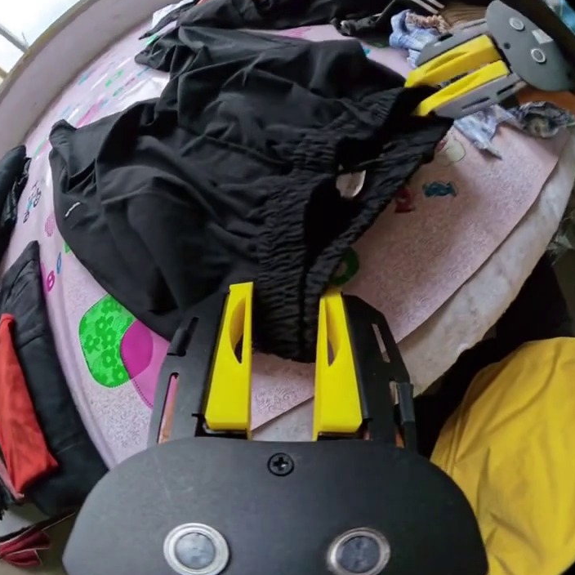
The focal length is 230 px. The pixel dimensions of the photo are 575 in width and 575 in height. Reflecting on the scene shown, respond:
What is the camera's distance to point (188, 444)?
0.048 meters

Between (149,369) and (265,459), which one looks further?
(149,369)

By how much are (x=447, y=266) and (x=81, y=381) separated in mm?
576

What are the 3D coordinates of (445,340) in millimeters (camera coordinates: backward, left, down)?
(-219, -178, 59)

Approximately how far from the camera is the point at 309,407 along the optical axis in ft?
0.762

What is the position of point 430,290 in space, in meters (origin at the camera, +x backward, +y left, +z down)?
(-0.226, -0.157, 0.003)

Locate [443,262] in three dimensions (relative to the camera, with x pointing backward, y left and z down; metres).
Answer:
(-0.227, -0.178, -0.029)

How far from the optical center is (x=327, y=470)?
45mm

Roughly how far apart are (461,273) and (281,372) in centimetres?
23.4

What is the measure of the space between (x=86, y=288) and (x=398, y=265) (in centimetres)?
48.6

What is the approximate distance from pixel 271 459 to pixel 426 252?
258 mm

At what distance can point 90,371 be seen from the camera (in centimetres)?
27.4

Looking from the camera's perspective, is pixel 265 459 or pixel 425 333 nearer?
pixel 265 459

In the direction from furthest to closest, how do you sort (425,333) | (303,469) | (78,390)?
(78,390) > (425,333) > (303,469)

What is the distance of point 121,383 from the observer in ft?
0.889

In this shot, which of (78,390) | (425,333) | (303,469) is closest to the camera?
(303,469)

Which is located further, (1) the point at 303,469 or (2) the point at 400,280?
(2) the point at 400,280

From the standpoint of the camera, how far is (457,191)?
23.6 centimetres

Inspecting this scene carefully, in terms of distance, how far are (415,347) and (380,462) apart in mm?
211

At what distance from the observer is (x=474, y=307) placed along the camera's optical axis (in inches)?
8.53

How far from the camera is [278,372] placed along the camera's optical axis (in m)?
0.244

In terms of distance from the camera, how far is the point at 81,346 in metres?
0.285

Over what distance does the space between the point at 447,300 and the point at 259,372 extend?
227mm
